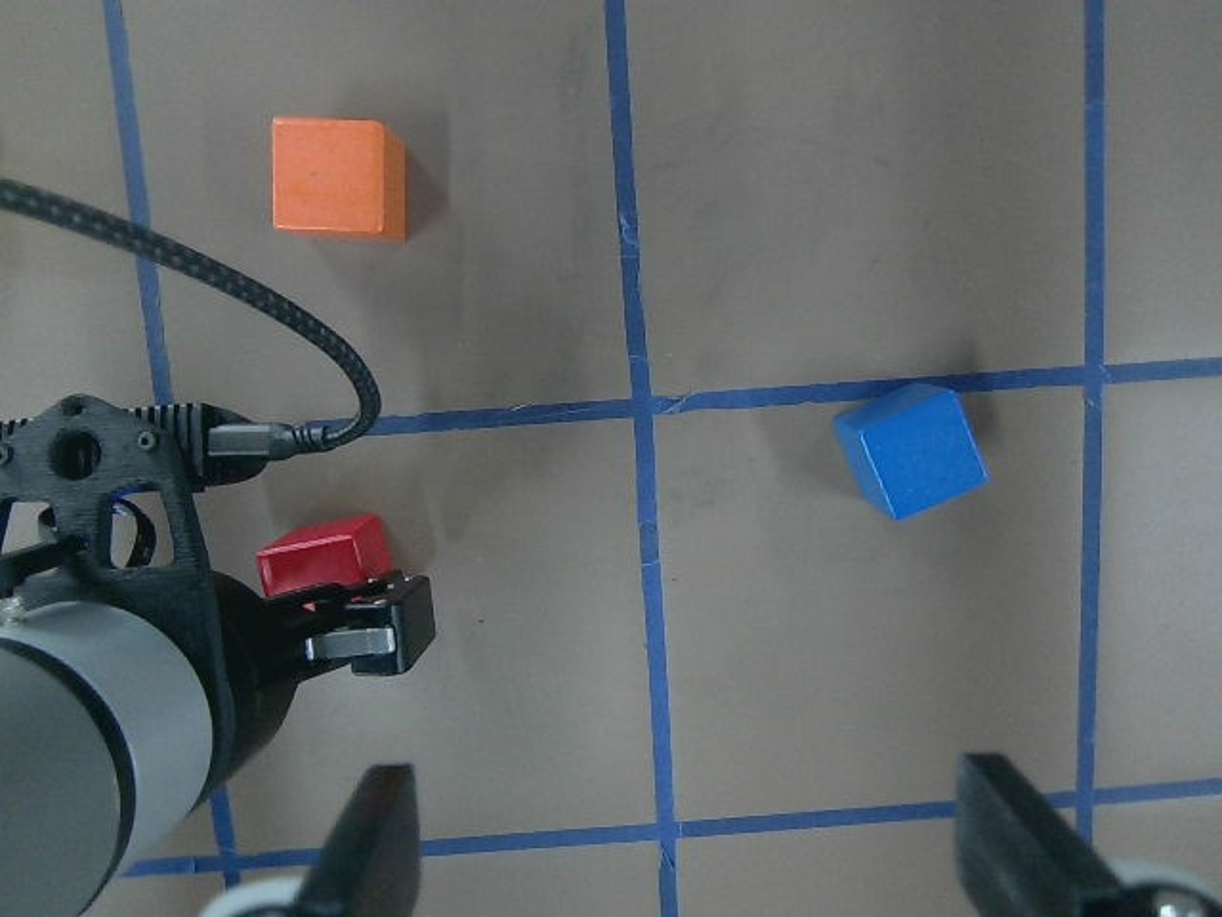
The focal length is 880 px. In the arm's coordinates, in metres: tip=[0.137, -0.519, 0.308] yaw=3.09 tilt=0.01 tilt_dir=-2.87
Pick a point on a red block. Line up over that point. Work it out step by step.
Red block: at (346, 553)
Going straight down, the gripper lands at: (633, 515)
Offset right in the picture ≈ -0.138 m
Offset up in the picture ≈ -0.007 m
Picture right, in the arm's axes = (cos(yaw), sin(yaw)) = (cos(3.09), sin(3.09)) = (-0.999, 0.052)
Picture up, in the arm's axes = (-sin(yaw), cos(yaw)) = (-0.052, -0.999)
Move = offset right × picture right + offset up × picture up = -0.138 × (-0.999, 0.052) + (-0.007) × (-0.052, -0.999) = (0.138, 0.000) m
Goal = tip + move = (0.137, -0.519) + (0.138, 0.000) = (0.275, -0.519) m
Length of the move = √(0.138² + 0.000²) = 0.138 m
Lined up to begin with (within 0.02 m)? 0.138 ≥ 0.02, so no
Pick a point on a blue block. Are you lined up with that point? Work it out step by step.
Blue block: at (909, 447)
Going straight down, the gripper lands at: (633, 515)
Offset right in the picture ≈ 0.129 m
Offset up in the picture ≈ 0.039 m
Picture right, in the arm's axes = (cos(yaw), sin(yaw)) = (cos(3.09), sin(3.09)) = (-0.999, 0.052)
Picture up, in the arm's axes = (-sin(yaw), cos(yaw)) = (-0.052, -0.999)
Move = offset right × picture right + offset up × picture up = 0.129 × (-0.999, 0.052) + 0.039 × (-0.052, -0.999) = (-0.131, -0.032) m
Goal = tip + move = (0.137, -0.519) + (-0.131, -0.032) = (0.006, -0.551) m
Length of the move = √((-0.131)² + (-0.032)²) = 0.135 m
Lined up (within 0.02 m)? 0.135 ≥ 0.02, so no
